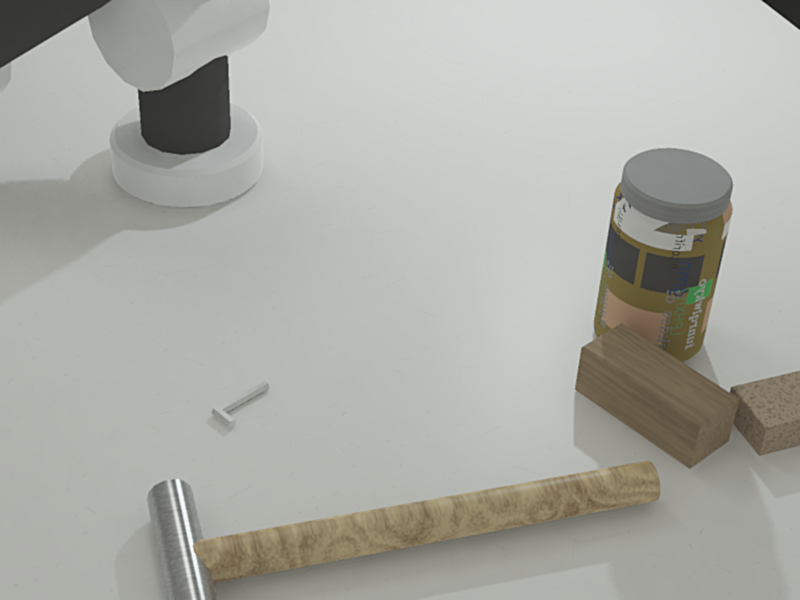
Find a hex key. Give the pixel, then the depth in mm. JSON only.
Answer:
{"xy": [238, 402], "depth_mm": 900}

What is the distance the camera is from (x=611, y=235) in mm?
917

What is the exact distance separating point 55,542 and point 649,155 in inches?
17.37

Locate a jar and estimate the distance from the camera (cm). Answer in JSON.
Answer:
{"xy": [665, 248], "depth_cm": 88.6}

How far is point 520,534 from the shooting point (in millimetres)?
826

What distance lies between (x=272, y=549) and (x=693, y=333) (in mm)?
330

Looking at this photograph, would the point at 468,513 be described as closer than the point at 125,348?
Yes

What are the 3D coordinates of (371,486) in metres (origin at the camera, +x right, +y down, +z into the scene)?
(-0.017, 0.113, 0.852)

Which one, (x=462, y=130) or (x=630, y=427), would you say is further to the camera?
(x=462, y=130)

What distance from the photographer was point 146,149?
1.08 metres

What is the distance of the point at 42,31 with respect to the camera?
1.00 meters

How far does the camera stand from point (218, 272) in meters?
1.02

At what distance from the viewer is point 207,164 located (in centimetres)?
106.4

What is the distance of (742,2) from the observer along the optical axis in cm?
140.4

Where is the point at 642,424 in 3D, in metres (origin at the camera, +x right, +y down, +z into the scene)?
(0.153, 0.079, 0.891)

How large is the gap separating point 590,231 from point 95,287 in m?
0.37

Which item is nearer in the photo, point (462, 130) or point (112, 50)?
point (112, 50)

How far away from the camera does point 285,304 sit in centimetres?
98.9

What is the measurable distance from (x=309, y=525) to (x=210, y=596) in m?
0.07
